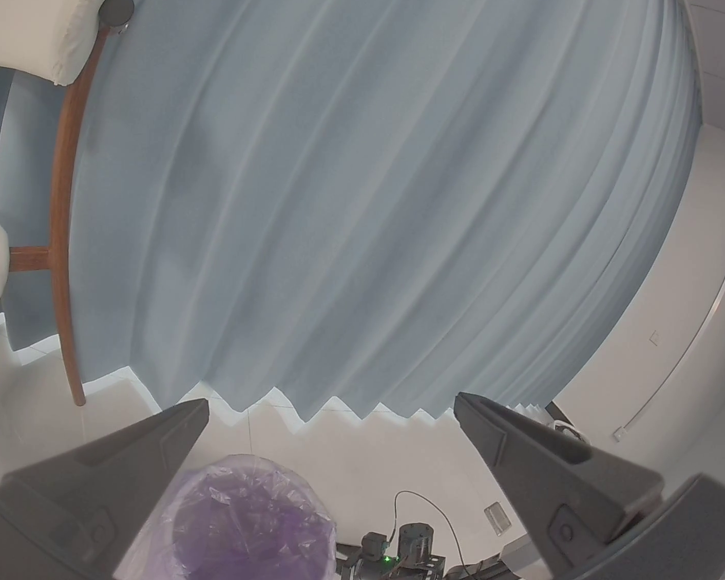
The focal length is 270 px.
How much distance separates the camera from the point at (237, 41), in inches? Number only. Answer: 9.9
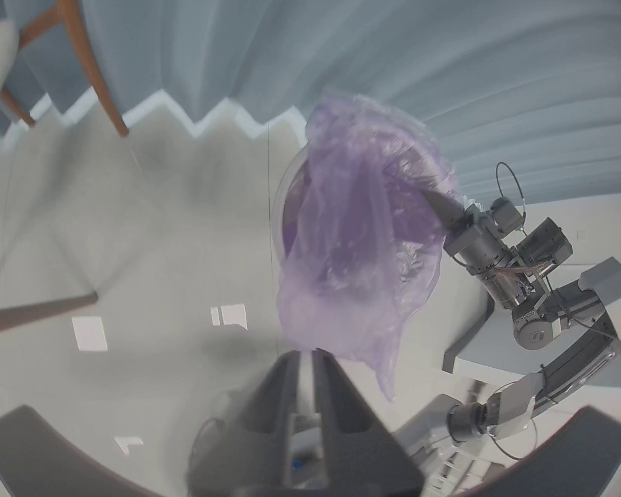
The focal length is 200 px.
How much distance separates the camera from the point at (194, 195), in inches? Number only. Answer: 18.6
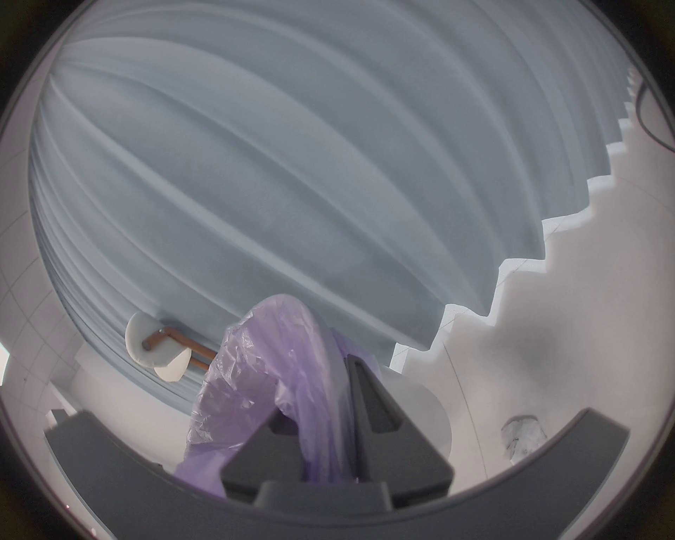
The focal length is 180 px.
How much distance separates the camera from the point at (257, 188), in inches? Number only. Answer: 11.5
